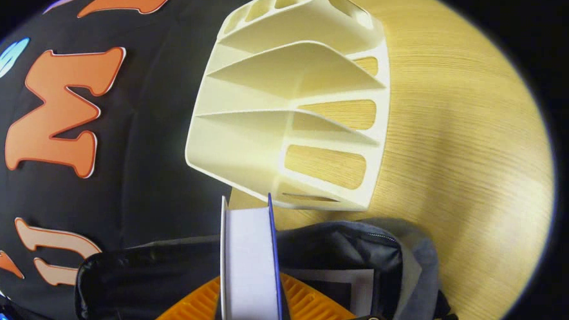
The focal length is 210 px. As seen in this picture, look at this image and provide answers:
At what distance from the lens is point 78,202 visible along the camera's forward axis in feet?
0.981

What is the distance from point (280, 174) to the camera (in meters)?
0.381

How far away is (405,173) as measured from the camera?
0.205 m

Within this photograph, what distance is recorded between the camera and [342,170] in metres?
0.283

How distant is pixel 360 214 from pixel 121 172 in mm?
495

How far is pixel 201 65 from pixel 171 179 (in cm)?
34.9

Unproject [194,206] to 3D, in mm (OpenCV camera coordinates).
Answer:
(-248, 142, 518)

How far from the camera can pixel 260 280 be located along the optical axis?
0.332ft

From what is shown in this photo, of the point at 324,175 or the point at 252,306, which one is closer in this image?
the point at 252,306

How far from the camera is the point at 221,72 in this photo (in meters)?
0.304

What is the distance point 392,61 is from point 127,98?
0.517 m

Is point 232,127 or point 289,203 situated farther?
point 232,127

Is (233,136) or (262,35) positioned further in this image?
(233,136)

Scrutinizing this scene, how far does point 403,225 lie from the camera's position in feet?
0.564

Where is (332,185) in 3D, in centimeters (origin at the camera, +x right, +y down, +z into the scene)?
(6.9, 4.0, 29.0)

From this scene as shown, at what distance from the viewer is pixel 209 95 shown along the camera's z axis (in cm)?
32.0

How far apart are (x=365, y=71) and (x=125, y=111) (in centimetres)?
47.4

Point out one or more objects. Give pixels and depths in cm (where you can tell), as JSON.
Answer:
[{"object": "schoolbag", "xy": [345, 256]}, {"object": "book", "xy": [252, 302], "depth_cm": 9.0}]
